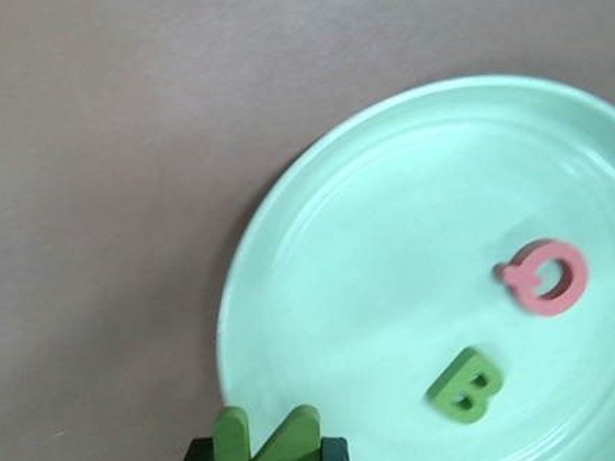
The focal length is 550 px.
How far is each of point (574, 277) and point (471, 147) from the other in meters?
0.07

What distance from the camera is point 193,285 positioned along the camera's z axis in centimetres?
22.3

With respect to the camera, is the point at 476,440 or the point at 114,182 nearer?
the point at 114,182

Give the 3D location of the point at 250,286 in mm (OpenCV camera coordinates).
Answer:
(-22, 22, 207)

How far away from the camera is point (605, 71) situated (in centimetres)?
22.4

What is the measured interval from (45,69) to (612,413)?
27.4cm

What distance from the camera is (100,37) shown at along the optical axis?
0.20m

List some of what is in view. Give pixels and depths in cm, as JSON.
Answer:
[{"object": "mint green plate", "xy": [385, 254], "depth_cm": 22.4}]

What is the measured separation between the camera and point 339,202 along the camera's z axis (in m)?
0.22

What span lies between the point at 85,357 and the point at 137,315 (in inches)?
1.15

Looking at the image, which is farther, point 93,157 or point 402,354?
point 402,354

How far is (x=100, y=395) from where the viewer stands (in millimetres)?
228

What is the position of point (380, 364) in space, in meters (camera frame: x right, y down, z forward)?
(0.031, 0.058, 0.233)

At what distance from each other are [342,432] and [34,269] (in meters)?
0.15

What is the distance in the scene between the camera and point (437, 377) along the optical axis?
0.24 metres

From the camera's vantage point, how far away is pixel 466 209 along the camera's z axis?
0.735 ft

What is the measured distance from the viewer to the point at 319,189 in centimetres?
21.1
